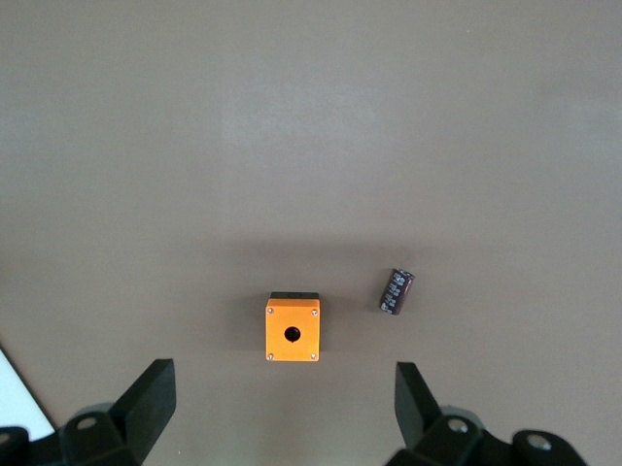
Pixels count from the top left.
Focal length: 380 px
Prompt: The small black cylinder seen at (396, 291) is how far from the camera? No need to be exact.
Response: approx. 53 centimetres

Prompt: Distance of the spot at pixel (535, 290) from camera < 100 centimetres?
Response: yes

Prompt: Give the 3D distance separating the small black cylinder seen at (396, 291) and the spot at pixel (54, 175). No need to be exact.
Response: approx. 51 centimetres

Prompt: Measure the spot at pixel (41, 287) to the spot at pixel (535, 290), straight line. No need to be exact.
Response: approx. 74 centimetres

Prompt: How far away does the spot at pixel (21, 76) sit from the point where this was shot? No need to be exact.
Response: approx. 51 centimetres

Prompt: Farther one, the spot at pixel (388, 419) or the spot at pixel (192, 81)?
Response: the spot at pixel (388, 419)

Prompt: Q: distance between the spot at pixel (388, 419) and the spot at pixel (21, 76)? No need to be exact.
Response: approx. 73 centimetres

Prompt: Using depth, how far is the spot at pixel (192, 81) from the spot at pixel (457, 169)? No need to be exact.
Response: approx. 38 centimetres

